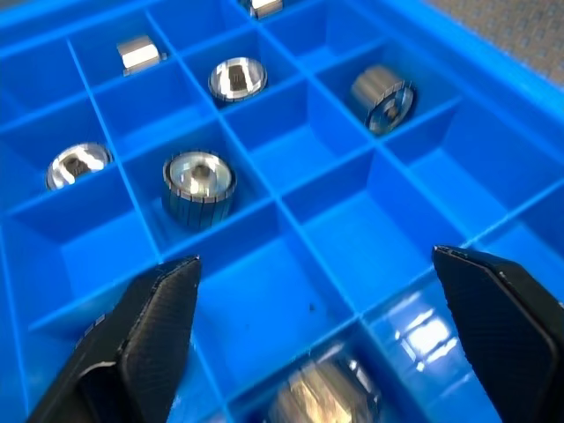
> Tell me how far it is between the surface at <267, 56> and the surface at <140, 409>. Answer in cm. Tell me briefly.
Approximately 18.6 centimeters.
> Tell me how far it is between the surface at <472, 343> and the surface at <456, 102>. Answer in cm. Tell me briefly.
Approximately 11.7 centimeters.
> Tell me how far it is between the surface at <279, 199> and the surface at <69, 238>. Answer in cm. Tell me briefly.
Approximately 10.9 centimeters.
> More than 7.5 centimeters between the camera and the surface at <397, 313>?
Yes
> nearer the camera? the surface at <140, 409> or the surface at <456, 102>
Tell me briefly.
the surface at <140, 409>
